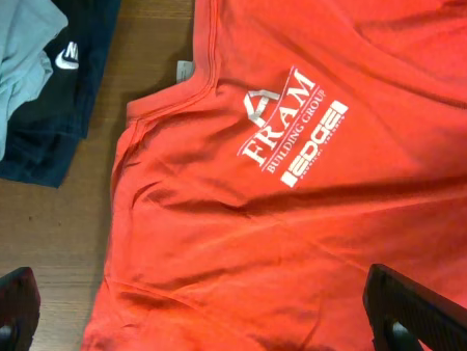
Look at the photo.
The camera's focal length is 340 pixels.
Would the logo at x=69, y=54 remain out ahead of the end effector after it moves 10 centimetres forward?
yes
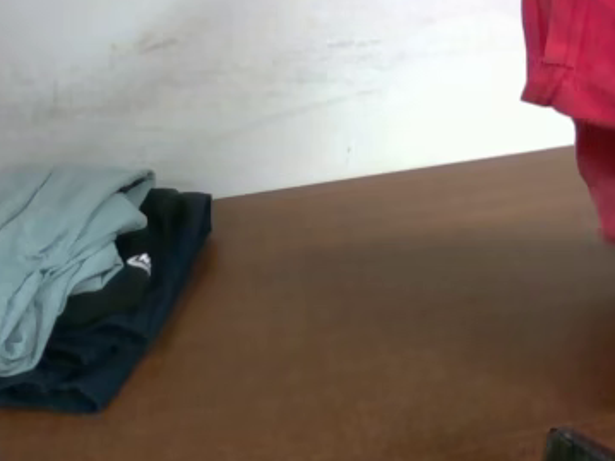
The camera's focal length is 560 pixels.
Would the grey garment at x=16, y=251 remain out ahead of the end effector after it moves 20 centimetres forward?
yes
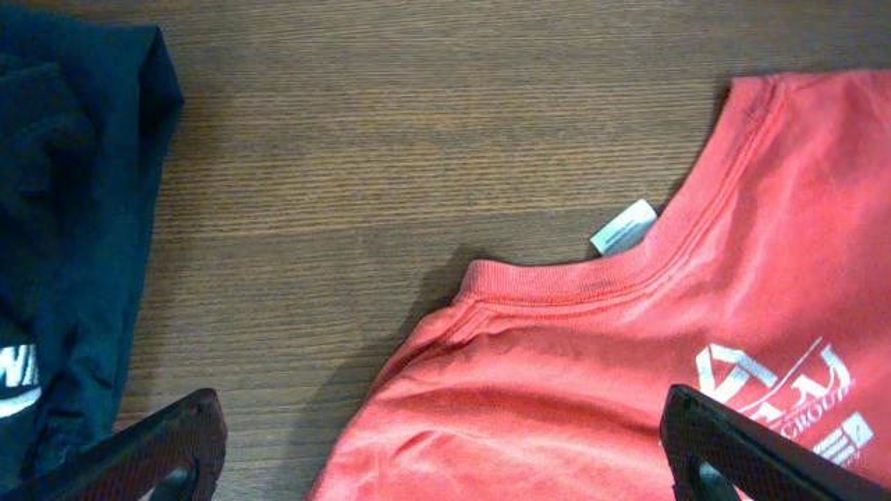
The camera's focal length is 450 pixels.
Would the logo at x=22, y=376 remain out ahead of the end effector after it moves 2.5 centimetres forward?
yes
